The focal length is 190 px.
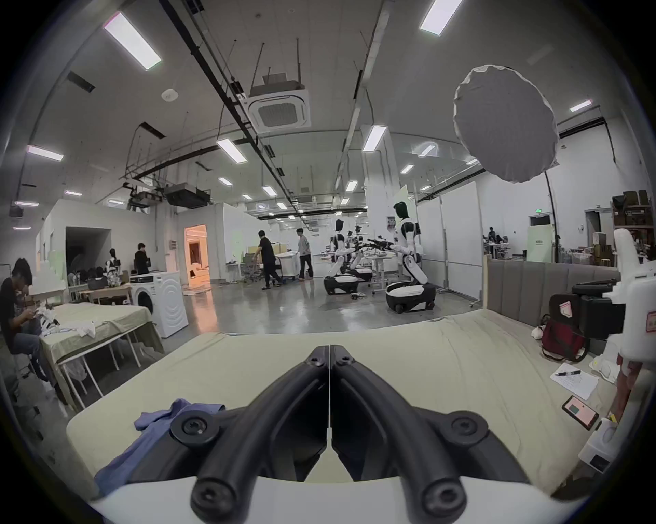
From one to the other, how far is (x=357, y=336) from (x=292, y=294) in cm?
368.4

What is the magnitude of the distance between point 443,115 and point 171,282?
8138 mm

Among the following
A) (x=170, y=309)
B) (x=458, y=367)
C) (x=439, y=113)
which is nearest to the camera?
(x=458, y=367)

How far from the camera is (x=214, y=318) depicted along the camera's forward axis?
2.868m

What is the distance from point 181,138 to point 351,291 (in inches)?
267.87

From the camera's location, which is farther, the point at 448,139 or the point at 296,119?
the point at 448,139

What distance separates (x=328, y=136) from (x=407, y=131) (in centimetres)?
293.8

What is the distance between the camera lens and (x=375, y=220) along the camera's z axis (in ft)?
19.912

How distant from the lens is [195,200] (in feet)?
18.908

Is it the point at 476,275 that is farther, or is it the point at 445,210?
the point at 445,210

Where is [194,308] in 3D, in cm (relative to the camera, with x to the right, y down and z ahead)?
(-283.9, 97.8, 340.7)

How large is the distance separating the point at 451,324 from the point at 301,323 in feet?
6.767

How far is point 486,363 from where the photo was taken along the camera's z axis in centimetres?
53.7

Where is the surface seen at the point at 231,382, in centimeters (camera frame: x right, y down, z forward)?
(-38.8, 48.1, 62.2)

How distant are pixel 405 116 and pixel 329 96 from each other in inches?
102.47

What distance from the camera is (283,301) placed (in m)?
3.907

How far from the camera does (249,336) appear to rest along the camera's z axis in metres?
1.087

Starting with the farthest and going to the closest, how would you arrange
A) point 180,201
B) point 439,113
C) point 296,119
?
point 180,201, point 439,113, point 296,119

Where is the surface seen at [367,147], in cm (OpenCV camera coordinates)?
(98.5, -290.2, 425.5)

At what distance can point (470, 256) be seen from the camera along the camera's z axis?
2502 millimetres

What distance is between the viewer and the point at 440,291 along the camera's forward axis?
321.4cm

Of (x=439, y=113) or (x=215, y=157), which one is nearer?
(x=439, y=113)

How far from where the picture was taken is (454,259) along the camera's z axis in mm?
2954
